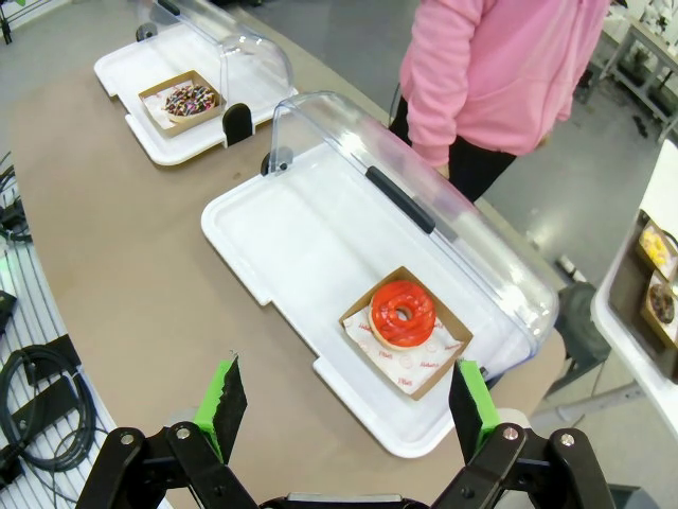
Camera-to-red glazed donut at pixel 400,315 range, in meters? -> I'd say 0.50 m.
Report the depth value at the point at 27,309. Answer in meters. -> Its depth is about 0.57 m.
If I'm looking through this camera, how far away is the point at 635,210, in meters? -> Around 2.20 m.
